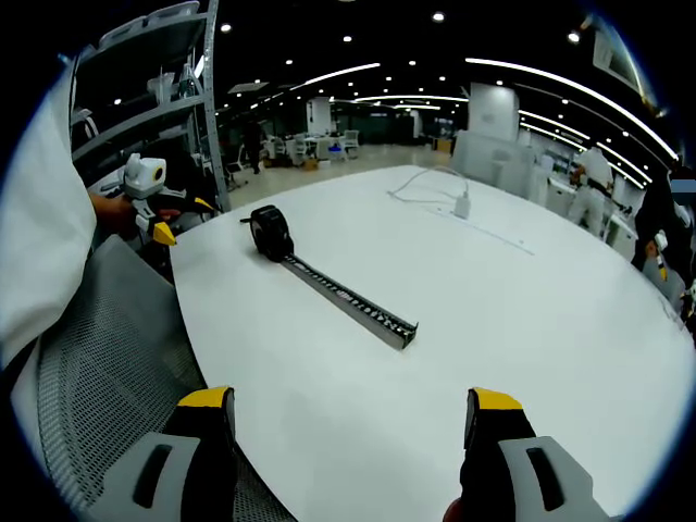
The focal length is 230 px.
The 3D distance between point 227,385 and point 361,277 comes to 22.2 centimeters.
The camera is separated from point 227,385 by 18.8 centimeters.
The range from the camera to point 385,297 is 29.3 centimeters.
Point 463,230 appears at a camera distance of 46.1 centimeters.
From the lens, point 351,439 is about 15.5 centimeters away.
Point 361,277 sits 32.5 centimeters from the camera.
Point 446,120 sits 404.5 centimeters from the camera.
The range from the camera to point 198,313 is 26.5 centimeters.
